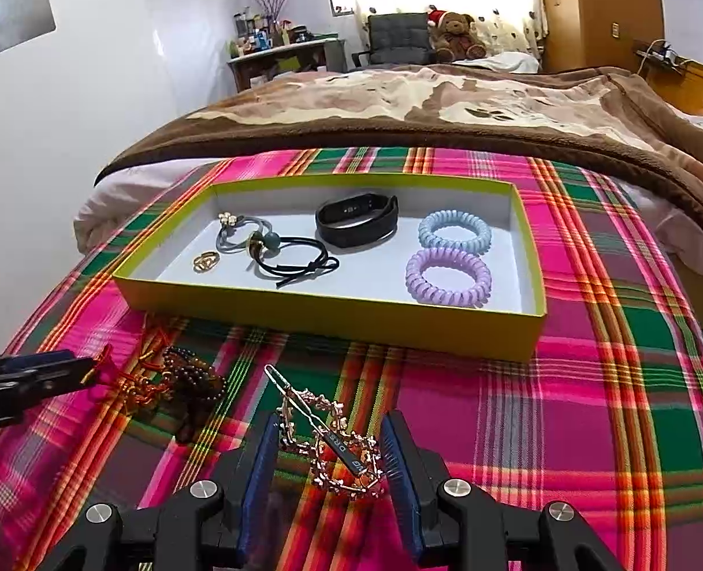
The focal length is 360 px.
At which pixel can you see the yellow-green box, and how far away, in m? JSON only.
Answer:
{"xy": [329, 322], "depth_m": 0.183}

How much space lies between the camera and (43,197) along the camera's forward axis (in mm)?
1015

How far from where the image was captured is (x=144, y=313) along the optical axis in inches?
9.14

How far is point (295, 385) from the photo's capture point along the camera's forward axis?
17.2cm

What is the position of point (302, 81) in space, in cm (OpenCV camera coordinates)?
(-19.8, -91.9, 139.3)

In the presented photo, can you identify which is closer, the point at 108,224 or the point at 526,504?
the point at 526,504

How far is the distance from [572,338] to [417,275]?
10.0cm

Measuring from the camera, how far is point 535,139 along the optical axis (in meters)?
0.47

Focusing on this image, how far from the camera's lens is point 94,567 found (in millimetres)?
37

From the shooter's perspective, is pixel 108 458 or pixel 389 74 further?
pixel 389 74

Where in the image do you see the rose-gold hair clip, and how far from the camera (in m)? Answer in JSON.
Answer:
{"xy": [335, 444], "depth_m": 0.118}

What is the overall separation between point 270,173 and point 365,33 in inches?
96.12

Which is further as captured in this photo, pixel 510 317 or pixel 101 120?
pixel 101 120

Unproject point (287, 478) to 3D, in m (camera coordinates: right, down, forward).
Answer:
(-0.026, 0.082, 0.133)

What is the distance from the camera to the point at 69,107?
1.04m

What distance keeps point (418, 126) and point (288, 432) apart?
52.7 cm

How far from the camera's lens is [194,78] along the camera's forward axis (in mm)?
1790

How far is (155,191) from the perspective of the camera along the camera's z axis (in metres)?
0.61

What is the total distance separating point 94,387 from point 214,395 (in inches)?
4.07
